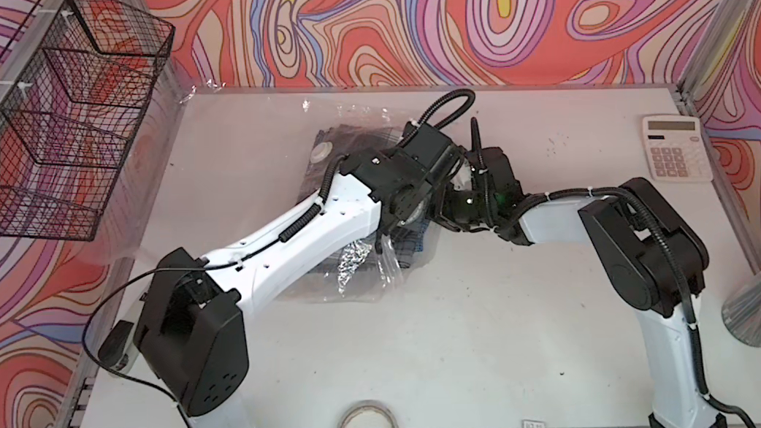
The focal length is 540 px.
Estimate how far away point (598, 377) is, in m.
0.834
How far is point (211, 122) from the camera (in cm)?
119.5
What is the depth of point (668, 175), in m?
1.067
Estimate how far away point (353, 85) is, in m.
1.252
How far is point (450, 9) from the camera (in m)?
1.112
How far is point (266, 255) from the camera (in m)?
0.485
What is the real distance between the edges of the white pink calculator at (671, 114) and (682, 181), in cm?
15.1
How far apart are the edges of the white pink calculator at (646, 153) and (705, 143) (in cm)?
12.5
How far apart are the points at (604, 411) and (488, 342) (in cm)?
19.4
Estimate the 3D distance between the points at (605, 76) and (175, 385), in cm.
109.4
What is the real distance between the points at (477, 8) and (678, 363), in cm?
75.1
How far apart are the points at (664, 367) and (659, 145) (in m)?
0.576
